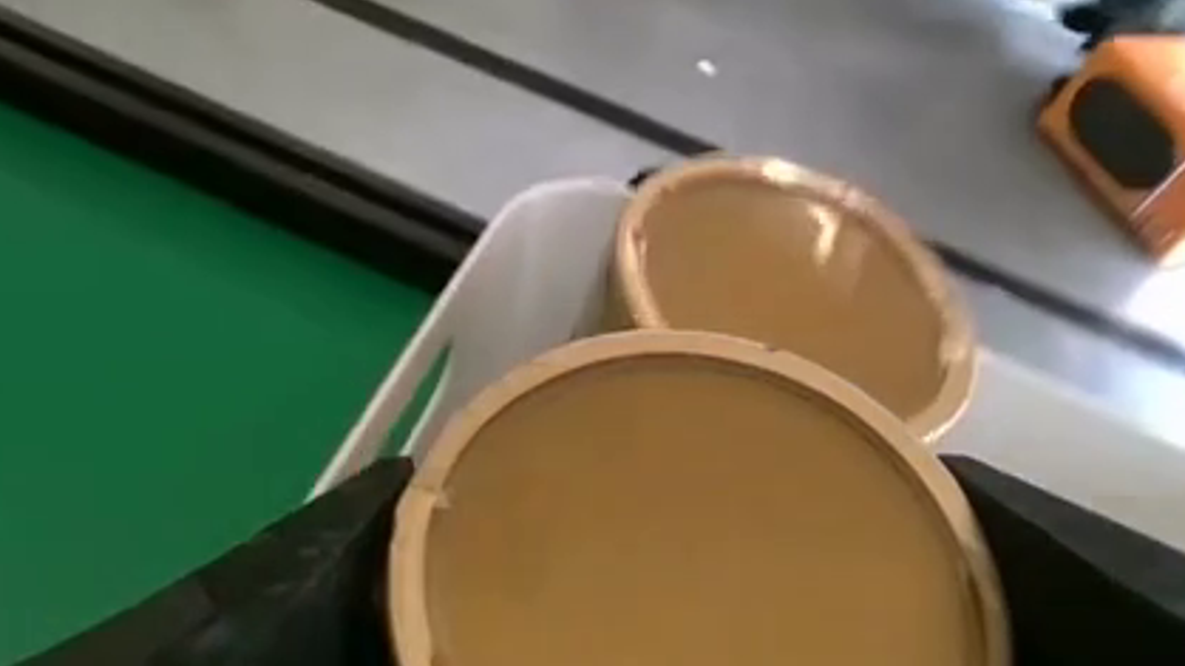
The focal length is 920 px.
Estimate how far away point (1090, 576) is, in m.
0.077
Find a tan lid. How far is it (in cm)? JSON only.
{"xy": [701, 627], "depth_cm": 9.2}
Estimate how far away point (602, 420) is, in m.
0.103
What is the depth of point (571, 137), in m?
1.727
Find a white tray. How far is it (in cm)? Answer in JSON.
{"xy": [520, 301], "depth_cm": 20.0}
